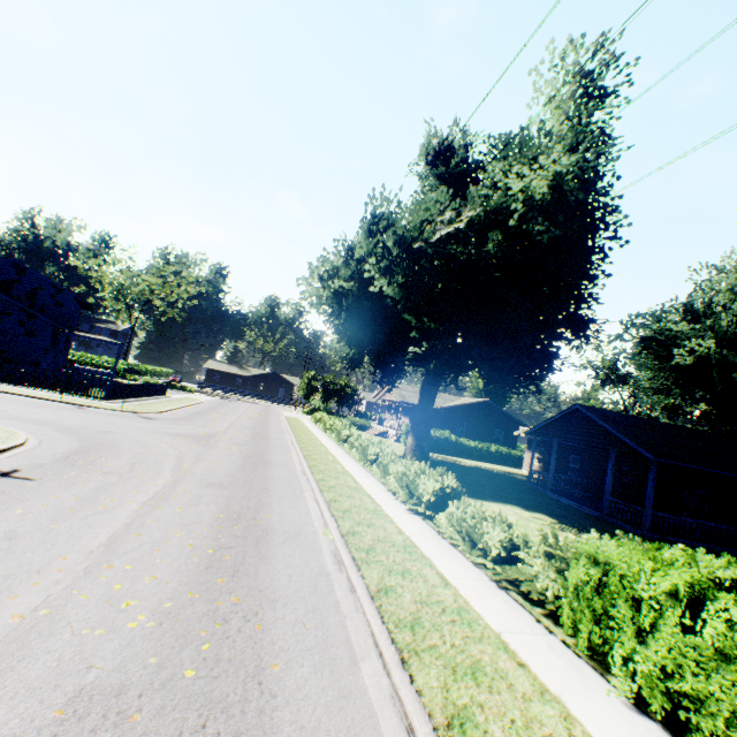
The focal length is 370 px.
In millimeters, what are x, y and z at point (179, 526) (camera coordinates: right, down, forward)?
(-3948, 3300, 7680)

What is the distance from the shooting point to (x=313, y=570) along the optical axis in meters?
7.02

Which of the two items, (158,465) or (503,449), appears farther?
(503,449)

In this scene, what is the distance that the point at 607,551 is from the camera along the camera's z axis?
6.20 metres

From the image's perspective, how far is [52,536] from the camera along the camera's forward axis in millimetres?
6277

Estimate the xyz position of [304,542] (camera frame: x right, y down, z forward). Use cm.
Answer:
(-143, 389, 822)

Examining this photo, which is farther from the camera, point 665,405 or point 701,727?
point 665,405

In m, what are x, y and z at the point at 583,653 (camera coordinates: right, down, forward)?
(3.41, 4.52, 5.84)

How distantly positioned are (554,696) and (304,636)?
332 centimetres

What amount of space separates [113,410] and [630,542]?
80.6 ft

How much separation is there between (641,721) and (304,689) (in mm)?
4230

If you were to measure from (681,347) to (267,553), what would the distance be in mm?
33310

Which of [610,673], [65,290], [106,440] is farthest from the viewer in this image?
[65,290]

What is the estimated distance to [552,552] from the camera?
756 centimetres

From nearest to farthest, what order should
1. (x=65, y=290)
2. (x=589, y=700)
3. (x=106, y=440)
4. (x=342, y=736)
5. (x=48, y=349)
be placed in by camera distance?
1. (x=342, y=736)
2. (x=589, y=700)
3. (x=106, y=440)
4. (x=48, y=349)
5. (x=65, y=290)

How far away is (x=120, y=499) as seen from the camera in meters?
8.48

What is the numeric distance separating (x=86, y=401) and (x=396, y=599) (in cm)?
2395

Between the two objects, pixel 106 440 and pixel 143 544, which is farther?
pixel 106 440

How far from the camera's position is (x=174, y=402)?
32812mm

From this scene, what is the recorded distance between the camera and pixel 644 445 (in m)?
17.1

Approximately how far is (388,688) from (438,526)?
7436mm

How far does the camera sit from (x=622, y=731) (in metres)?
4.36

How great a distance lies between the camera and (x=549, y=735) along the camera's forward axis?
4074 mm
